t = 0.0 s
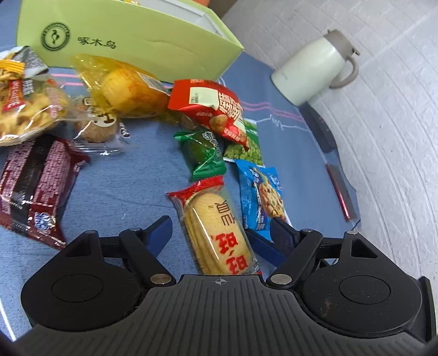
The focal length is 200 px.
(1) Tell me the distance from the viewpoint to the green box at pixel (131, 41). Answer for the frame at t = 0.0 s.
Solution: 17.4 cm
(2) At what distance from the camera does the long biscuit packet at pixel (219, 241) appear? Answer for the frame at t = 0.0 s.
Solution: 15.8 cm
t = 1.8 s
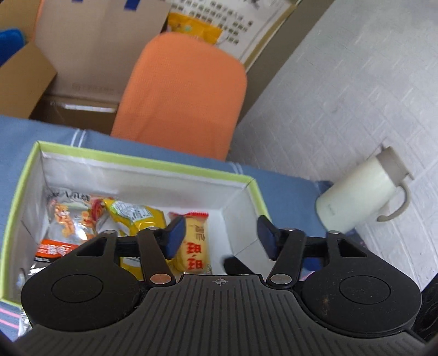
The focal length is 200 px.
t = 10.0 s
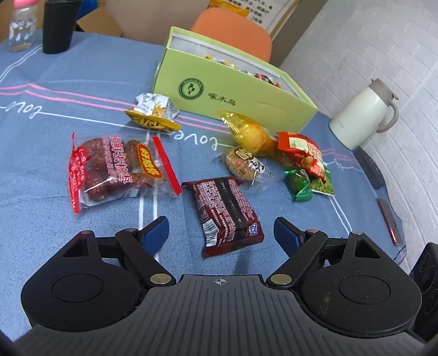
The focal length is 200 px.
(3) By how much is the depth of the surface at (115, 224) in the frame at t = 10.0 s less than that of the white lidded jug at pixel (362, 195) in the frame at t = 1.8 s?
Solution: 24.6 cm
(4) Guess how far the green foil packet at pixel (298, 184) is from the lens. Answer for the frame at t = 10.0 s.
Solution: 28.1 cm
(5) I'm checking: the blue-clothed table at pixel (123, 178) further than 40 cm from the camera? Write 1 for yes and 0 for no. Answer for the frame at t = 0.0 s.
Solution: 0
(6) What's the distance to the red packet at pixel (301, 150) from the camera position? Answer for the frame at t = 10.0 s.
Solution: 28.8 cm
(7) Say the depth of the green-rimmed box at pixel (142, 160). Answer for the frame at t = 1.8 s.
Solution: 20.9 cm
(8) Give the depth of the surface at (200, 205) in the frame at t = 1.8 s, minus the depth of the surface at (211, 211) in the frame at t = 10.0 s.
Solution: 12.2 cm
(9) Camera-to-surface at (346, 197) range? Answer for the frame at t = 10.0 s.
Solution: 37.8 cm
